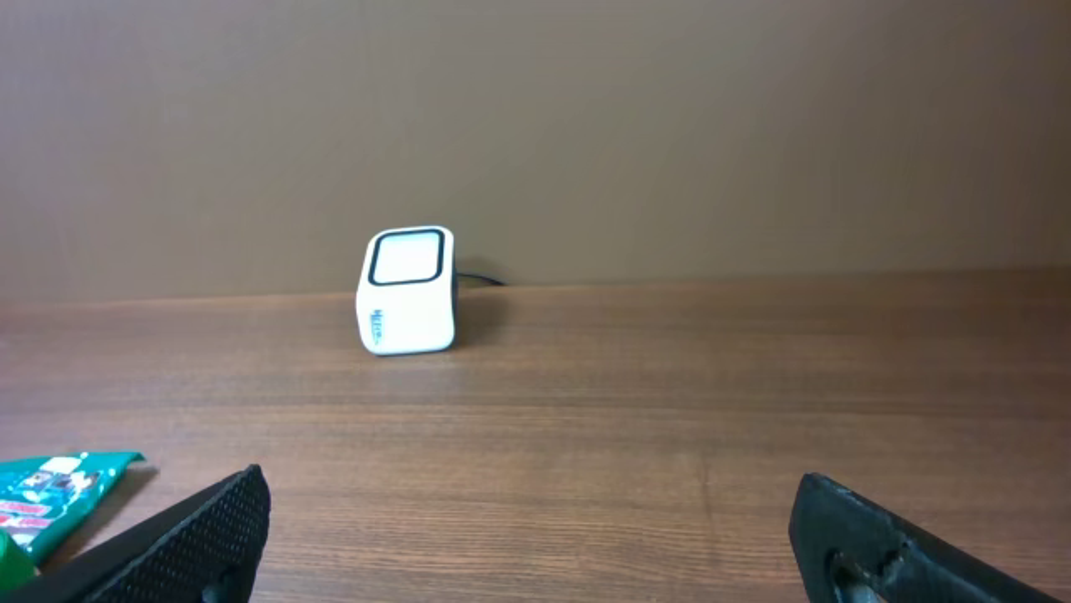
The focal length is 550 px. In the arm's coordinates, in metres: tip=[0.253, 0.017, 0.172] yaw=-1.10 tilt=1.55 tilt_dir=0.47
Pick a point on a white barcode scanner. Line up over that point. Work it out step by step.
White barcode scanner: at (407, 290)
Spot straight below the gripper: below the picture
Offset right in the picture ≈ -0.125 m
Offset up in the picture ≈ 0.388 m
Picture right, in the arm's axes = (cos(yaw), sin(yaw)) = (cos(-1.10), sin(-1.10)) = (0.454, -0.891)
Picture up, in the arm's axes = (-sin(yaw), cos(yaw)) = (0.891, 0.454)
Move = offset right * picture right + offset up * picture up = -0.125 * (0.454, -0.891) + 0.388 * (0.891, 0.454) = (0.289, 0.288) m
New position = tip + move = (0.253, 0.017) + (0.289, 0.288) = (0.542, 0.305) m
Length of the move = sqrt(0.289^2 + 0.288^2) = 0.408 m
Lined up to begin with (within 0.02 m)? 0.408 >= 0.02, so no
